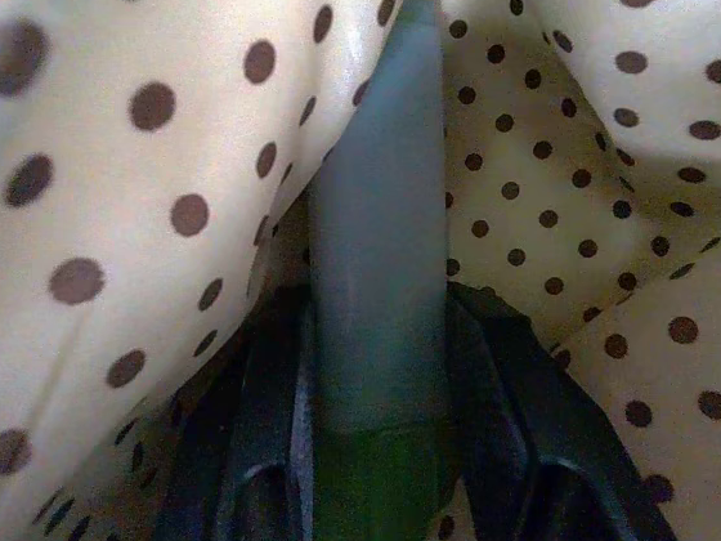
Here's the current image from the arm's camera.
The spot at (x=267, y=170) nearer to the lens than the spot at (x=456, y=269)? Yep
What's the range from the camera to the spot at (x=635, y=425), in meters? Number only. 0.075
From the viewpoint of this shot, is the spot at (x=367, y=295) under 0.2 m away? Yep
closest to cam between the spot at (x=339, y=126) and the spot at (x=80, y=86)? spot at (x=80, y=86)
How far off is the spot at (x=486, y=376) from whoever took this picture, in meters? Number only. 0.073
